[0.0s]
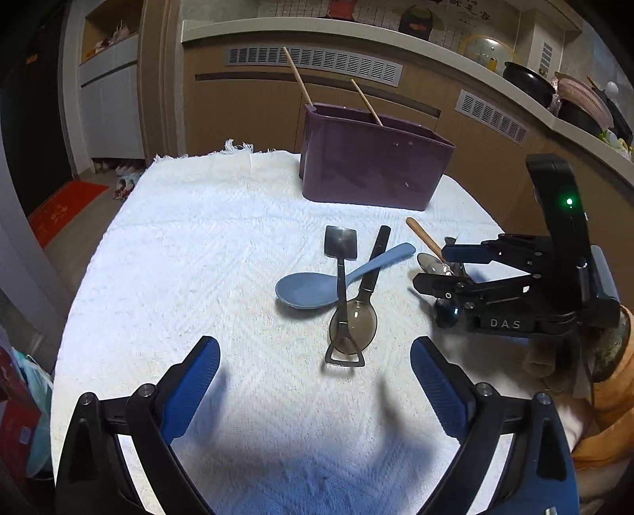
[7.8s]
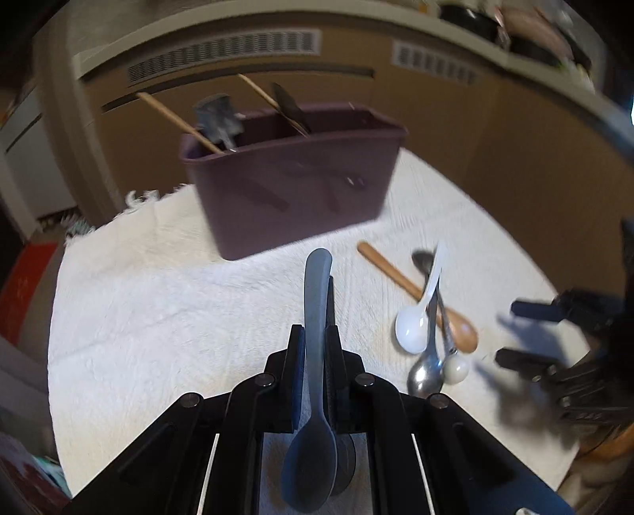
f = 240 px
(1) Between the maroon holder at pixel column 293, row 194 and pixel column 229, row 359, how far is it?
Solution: They're about 5 inches apart.
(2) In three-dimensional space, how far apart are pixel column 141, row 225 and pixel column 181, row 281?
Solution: I'd say 5 inches.
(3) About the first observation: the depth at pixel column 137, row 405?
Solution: Estimated at 2 inches.
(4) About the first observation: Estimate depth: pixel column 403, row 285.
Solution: 8 inches.
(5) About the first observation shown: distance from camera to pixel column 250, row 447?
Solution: The depth is 4 inches.
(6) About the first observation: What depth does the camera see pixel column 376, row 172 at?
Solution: 10 inches, roughly.
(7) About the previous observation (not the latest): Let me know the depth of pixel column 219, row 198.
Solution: Depth: 10 inches.
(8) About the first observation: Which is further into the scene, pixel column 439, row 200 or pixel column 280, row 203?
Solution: Pixel column 439, row 200 sits farther back.
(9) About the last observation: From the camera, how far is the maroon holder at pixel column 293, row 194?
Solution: 7 inches.
